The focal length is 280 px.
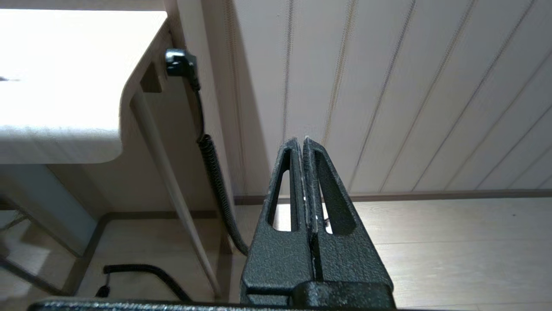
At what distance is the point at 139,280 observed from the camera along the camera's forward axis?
1131mm

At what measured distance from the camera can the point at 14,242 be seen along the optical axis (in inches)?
45.14

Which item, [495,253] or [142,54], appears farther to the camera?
[495,253]

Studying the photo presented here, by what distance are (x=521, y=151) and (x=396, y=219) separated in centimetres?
56.0

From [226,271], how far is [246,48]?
2.955 ft

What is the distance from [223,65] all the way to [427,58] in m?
0.54

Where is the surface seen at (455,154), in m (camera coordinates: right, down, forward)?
(0.712, 0.006, 1.071)

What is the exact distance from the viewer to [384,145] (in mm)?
1001

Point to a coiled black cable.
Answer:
(215, 172)

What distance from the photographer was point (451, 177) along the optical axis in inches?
47.23

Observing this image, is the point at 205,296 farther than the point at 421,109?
Yes

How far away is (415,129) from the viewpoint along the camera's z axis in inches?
37.07

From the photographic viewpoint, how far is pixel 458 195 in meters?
1.32

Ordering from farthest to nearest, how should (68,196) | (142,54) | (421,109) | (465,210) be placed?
1. (465,210)
2. (68,196)
3. (421,109)
4. (142,54)

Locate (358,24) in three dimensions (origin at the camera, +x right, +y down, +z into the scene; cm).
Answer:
(19.6, -30.1, 64.3)

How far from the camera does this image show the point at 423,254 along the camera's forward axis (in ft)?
3.90

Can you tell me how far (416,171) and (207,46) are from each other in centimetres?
96.7

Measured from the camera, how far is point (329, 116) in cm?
87.0
